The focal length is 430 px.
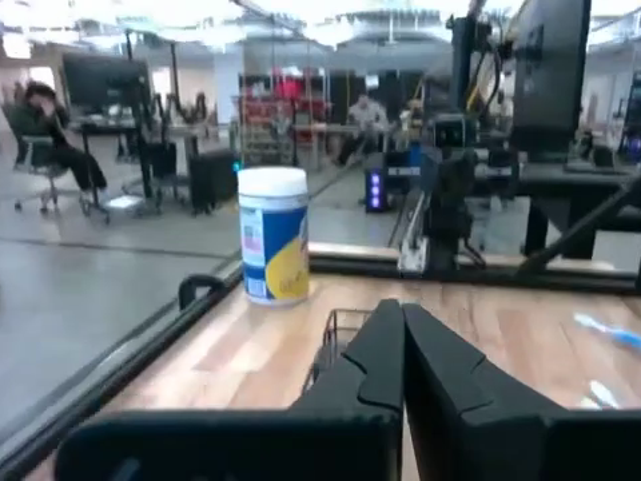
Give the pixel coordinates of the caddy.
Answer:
(334, 329)

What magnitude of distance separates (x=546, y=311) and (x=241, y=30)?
4750 millimetres

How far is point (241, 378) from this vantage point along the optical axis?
0.499 m

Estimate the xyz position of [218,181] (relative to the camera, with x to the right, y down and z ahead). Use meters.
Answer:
(-0.965, -0.568, 4.254)

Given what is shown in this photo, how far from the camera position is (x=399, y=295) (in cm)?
67.3

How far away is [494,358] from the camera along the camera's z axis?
0.506m

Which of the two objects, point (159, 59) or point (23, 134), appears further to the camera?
point (159, 59)

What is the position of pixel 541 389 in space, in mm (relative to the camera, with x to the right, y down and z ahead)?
(242, 163, 450)

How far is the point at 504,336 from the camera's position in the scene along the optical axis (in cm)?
55.2

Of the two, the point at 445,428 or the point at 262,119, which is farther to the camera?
the point at 262,119

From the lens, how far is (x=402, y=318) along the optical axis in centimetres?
9.3

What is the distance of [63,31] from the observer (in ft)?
15.120

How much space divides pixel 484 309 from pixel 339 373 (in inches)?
23.87

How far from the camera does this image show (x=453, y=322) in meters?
0.588

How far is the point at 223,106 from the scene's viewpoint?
4782 mm

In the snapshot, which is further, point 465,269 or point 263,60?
point 263,60

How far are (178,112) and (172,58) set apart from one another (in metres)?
0.552

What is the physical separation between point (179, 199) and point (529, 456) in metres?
4.702
